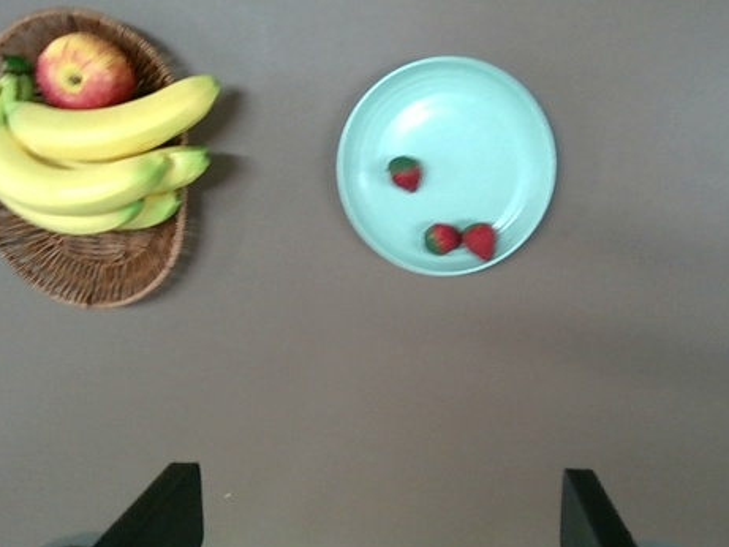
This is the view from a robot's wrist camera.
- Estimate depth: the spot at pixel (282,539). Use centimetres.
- 71.6 centimetres
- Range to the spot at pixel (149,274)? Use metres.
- 0.628 metres
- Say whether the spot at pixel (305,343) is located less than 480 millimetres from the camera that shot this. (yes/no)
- No
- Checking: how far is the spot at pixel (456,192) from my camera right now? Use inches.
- 22.9 inches
